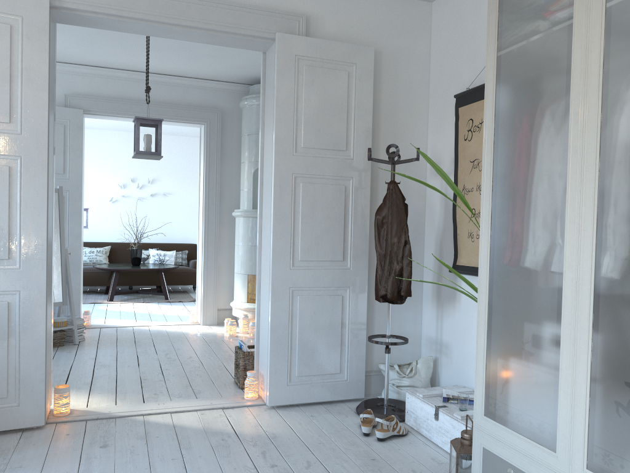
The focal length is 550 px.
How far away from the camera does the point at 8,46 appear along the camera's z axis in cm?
286

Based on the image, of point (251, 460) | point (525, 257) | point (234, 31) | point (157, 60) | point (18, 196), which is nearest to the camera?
point (251, 460)

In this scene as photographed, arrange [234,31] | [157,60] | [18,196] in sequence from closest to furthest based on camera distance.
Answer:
1. [18,196]
2. [234,31]
3. [157,60]

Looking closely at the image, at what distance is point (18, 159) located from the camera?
114 inches

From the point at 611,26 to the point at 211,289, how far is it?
15.1 feet

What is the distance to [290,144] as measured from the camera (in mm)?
3417

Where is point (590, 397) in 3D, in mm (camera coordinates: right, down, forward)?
(1869, 1022, 3696)

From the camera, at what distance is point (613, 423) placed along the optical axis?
3.37 meters

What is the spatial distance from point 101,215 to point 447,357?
7.77m

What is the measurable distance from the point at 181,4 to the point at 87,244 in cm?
706

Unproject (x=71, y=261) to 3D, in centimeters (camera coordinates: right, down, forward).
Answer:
(-258, 16, 578)

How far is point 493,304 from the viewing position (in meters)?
4.49

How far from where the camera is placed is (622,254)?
3.50m

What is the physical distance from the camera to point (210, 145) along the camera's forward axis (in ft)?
20.6

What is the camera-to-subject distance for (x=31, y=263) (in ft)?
9.67

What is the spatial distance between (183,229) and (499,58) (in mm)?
6726

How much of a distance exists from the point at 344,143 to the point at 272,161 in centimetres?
49

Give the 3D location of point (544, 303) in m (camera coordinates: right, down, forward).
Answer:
(1.74, 0.43, 4.15)

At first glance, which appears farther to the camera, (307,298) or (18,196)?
(307,298)

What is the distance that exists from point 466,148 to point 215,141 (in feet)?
12.0

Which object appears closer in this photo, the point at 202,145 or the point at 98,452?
the point at 98,452

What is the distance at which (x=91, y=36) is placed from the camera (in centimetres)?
488

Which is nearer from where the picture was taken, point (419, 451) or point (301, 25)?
point (419, 451)
